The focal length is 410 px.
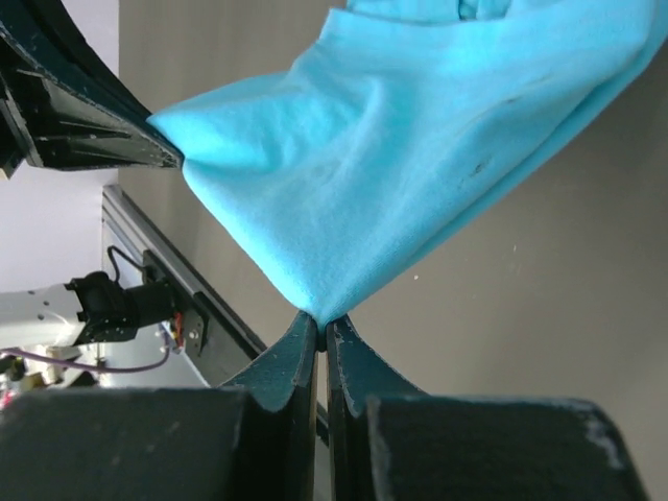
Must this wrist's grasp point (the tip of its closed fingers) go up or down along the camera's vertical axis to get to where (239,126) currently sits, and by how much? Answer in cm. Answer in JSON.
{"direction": "up", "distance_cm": 9.3}

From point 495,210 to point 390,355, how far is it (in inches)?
6.06

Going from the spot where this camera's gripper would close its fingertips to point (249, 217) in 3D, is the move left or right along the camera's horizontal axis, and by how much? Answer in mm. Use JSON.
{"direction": "left", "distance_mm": 36}

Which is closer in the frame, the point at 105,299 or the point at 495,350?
the point at 495,350

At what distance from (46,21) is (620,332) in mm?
348

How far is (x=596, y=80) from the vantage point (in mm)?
185

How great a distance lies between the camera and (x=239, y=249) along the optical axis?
1.598 feet

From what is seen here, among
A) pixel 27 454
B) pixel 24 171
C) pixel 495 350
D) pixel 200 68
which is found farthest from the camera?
pixel 24 171

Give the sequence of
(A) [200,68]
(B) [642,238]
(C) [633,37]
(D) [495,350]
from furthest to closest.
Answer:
(A) [200,68] > (D) [495,350] > (B) [642,238] > (C) [633,37]

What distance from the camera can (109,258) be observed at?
2.688 ft

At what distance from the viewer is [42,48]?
20.1 cm

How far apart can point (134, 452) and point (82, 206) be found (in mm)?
891

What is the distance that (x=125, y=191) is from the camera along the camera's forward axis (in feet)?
2.327

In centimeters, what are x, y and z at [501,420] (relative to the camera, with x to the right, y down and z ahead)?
(1.3, 1.3, 3.2)

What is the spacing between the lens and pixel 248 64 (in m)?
0.410

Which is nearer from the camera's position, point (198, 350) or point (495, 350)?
point (495, 350)

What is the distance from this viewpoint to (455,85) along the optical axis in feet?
0.762

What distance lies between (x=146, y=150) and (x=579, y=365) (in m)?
0.298

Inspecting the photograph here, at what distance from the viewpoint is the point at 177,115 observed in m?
0.242

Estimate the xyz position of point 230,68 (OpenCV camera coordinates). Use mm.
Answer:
(-111, -198, 434)

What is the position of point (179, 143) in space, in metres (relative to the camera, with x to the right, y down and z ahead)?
(-0.095, -0.068, 0.251)

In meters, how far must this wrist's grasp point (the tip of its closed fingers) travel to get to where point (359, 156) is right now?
0.095

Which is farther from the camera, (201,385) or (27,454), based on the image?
(201,385)

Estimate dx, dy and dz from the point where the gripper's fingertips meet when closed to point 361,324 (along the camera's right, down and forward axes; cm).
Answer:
(2.9, 4.3, 21.9)

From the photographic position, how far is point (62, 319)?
49.0 centimetres

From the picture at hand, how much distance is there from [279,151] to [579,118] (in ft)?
0.507

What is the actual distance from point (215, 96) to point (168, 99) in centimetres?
34.5
